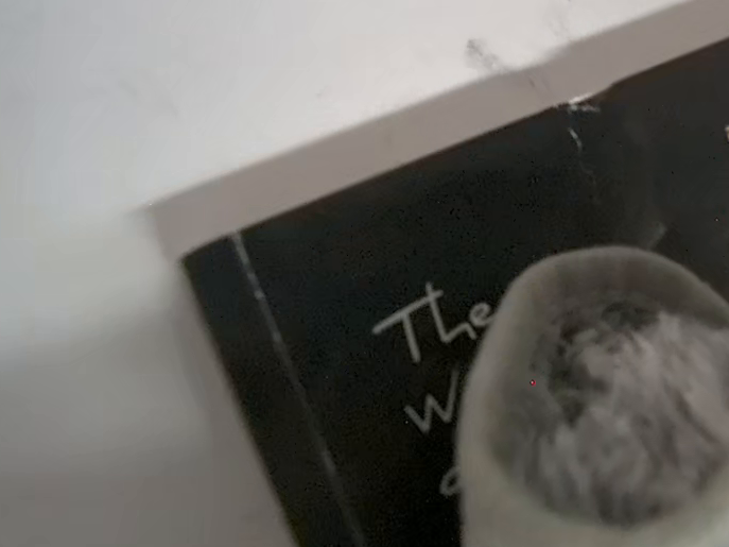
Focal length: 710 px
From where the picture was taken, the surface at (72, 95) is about 11 centimeters away.
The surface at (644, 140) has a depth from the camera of 11 centimeters.
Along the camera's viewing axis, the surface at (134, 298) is 11 centimeters out.
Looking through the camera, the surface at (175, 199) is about 11 centimeters away.
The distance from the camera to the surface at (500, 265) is 11 centimeters.
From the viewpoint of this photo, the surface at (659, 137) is 11 centimeters away.
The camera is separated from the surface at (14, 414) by 10 centimeters.
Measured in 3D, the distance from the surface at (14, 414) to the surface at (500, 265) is 7 centimeters.
